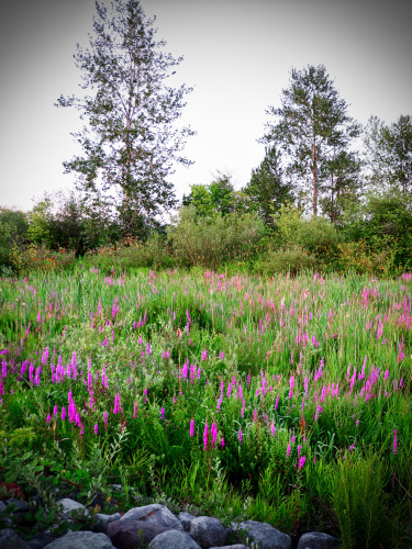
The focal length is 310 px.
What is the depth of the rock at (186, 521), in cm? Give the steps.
Endpoints: (191, 513), (184, 530)
Physical size ~ 8.4 cm
Apparent size = sqrt((191 - 184)**2 + (530 - 513)**2) = 18 px
Distance from the camera = focal length * physical size / apparent size = 310 * 8.4 / 18 = 144.7 cm
